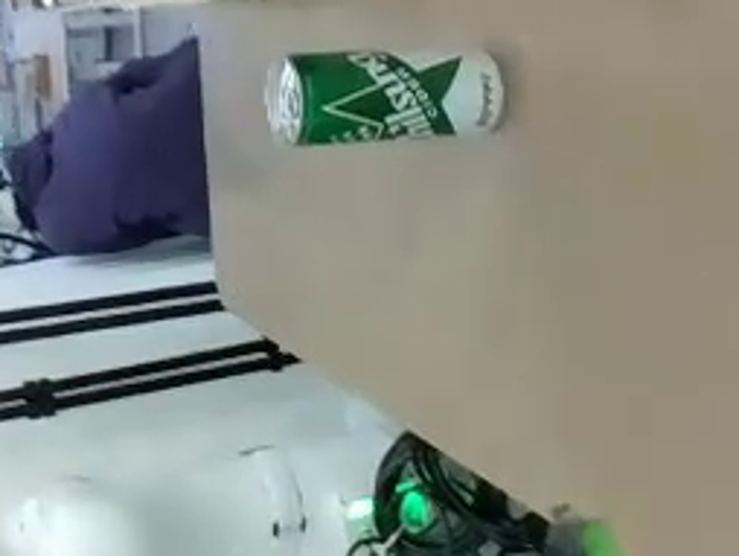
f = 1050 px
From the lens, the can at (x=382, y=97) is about 56.7 cm away.
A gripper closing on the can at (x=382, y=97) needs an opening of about 4.9 cm.
